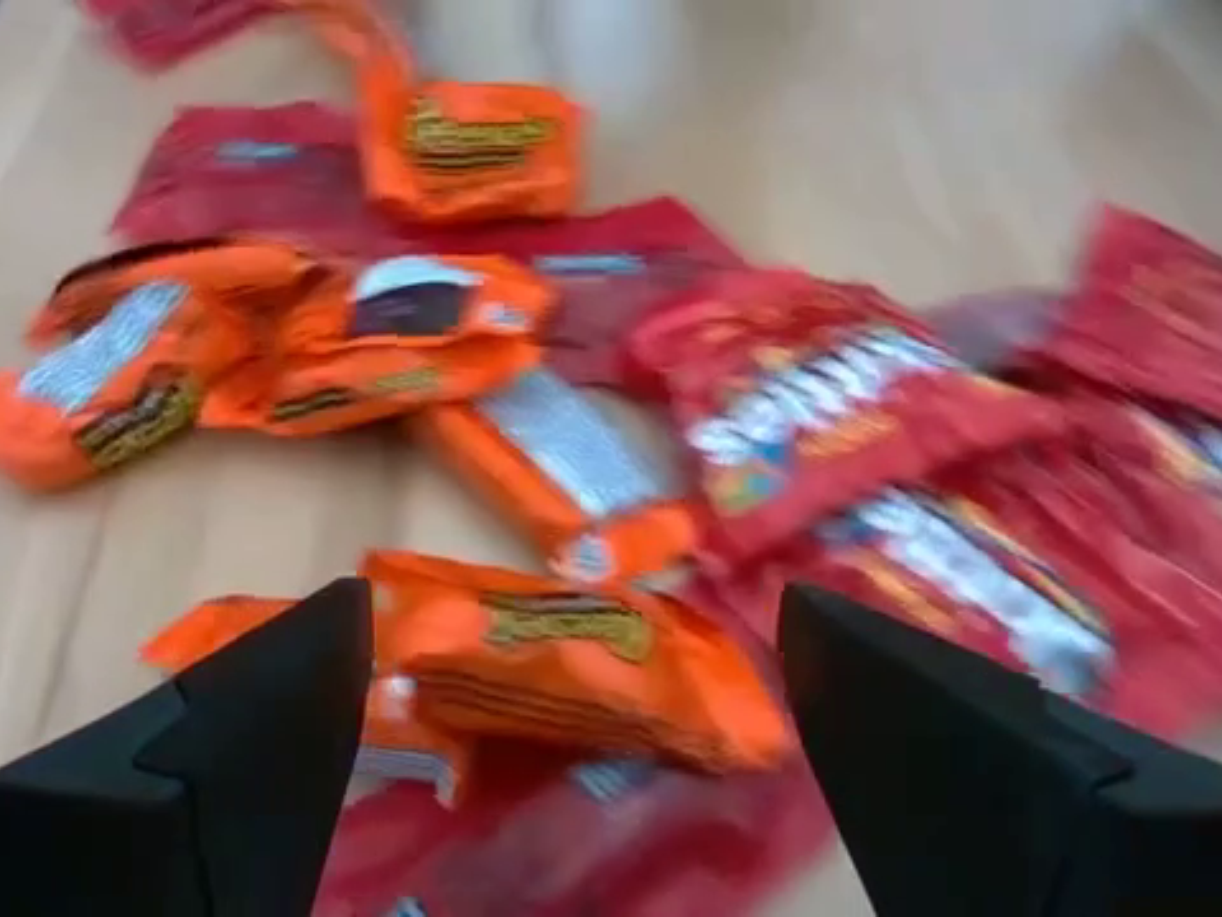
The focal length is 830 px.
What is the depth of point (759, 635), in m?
0.160
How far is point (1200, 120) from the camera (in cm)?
23.9
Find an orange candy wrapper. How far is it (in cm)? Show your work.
Pixel: (596, 671)
Edges: (563, 743), (588, 592)
Apparent size = √((588 − 563)² + (743 − 592)²) = 153 px
Actual size ≈ 2.6 cm
Depth = focal length × actual size ÷ apparent size = 830 × 2.6 ÷ 153 = 14.1 cm
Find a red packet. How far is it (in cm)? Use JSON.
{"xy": [831, 408], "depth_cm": 16.1}
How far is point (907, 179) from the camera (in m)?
0.234
